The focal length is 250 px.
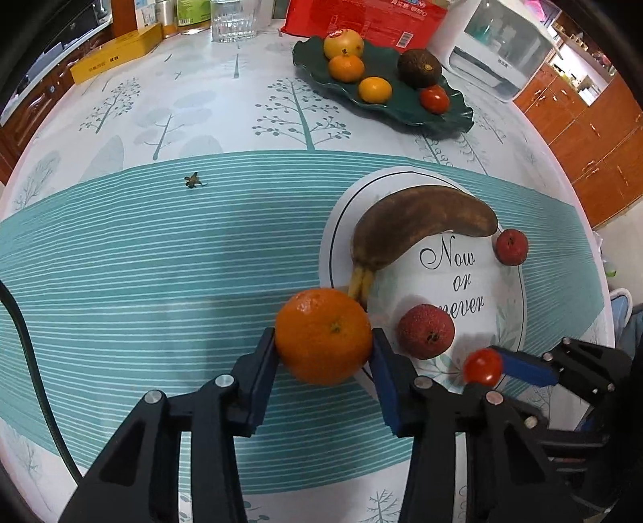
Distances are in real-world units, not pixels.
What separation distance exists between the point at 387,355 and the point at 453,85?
50.4 centimetres

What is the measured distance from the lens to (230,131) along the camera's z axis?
0.558ft

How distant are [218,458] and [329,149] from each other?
20.2cm

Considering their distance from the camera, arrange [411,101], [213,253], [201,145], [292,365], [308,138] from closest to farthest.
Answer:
1. [292,365]
2. [213,253]
3. [201,145]
4. [308,138]
5. [411,101]

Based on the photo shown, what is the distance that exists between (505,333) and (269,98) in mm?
303

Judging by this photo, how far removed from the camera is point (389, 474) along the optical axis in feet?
0.367

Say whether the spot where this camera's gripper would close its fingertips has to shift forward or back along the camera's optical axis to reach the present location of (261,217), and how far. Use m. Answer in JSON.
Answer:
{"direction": "forward", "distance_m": 0.020}

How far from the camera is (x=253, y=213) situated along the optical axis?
0.493 ft

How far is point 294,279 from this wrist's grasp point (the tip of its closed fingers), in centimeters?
3.6

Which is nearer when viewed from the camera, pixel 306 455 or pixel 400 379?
pixel 400 379

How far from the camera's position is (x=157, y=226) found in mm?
134

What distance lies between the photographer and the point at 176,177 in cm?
14.8

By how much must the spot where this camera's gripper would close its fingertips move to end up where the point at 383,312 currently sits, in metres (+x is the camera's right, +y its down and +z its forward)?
(0.038, -0.011, 0.015)

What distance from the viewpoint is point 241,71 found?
20.7 centimetres

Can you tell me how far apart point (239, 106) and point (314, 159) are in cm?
9.9

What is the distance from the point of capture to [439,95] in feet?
0.699

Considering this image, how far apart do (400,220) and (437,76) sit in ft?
0.828

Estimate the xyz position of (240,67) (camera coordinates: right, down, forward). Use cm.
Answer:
(-9.6, -24.7, 21.0)

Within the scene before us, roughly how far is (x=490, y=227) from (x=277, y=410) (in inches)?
7.81

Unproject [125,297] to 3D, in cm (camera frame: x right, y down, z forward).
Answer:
(-11.9, 1.5, 11.6)

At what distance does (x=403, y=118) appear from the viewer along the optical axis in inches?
7.48

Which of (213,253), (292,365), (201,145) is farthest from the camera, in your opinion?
(201,145)

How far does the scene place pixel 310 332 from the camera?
98mm

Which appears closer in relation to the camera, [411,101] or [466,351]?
[466,351]

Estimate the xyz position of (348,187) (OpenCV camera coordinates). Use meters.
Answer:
(0.020, -0.061, 0.171)

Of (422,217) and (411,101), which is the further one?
(411,101)

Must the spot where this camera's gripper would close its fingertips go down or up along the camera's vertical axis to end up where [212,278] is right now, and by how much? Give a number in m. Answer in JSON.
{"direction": "up", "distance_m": 0.031}
